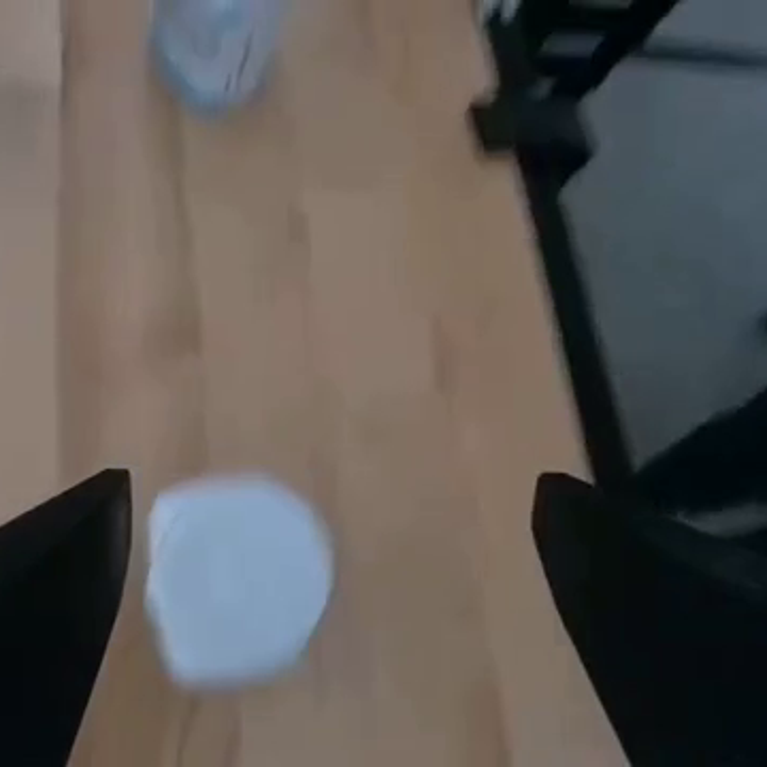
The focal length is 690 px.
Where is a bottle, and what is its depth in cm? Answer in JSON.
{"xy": [216, 35], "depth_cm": 24.6}
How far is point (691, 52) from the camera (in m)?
1.509
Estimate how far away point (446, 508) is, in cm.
25.6
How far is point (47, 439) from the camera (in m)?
0.231
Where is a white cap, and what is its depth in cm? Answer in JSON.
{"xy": [239, 578], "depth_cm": 15.4}
